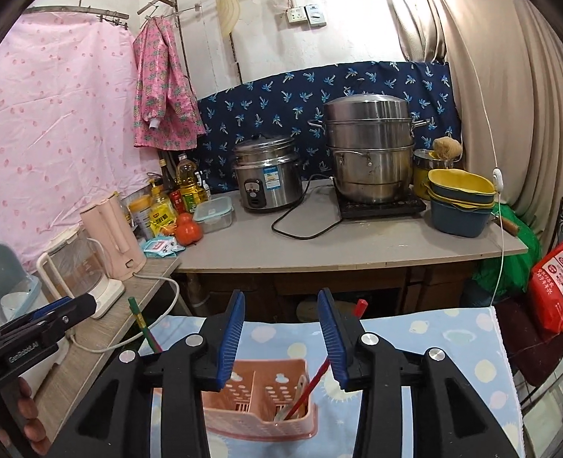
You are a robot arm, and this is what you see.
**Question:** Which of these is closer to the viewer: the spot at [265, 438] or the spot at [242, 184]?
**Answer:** It's the spot at [265, 438].

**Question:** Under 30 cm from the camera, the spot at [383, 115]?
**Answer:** No

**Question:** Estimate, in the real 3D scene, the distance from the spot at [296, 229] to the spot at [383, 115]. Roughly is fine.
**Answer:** About 42 cm apart.

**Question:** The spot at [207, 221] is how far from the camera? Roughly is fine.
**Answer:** The camera is 76 cm from the spot at [207, 221].

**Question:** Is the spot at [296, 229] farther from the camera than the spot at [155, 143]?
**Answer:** No

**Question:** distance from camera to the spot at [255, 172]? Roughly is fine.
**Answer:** Roughly 77 cm from the viewpoint.

